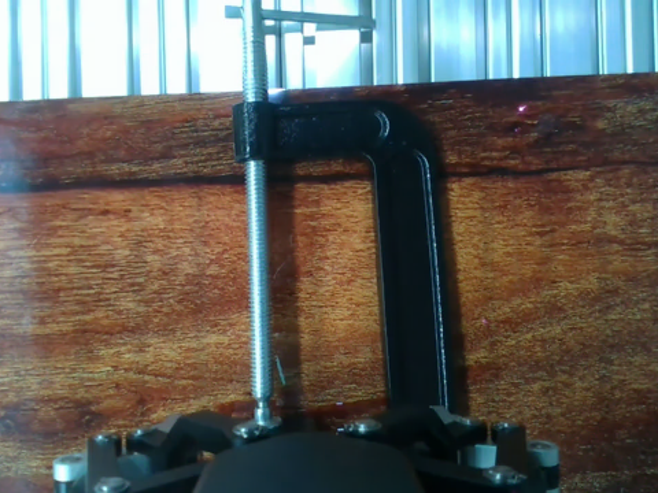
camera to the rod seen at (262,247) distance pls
The rod seen at (262,247) sits about 40.4cm away.
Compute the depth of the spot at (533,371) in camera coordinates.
Approximately 43.1cm.
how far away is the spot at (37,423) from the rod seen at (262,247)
It comes to 19.6cm.
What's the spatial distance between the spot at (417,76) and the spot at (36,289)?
Roughly 29.9cm.
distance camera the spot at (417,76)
43.0cm.
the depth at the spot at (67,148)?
It's about 41.8cm away.
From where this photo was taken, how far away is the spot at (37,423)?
That's 41.9cm.
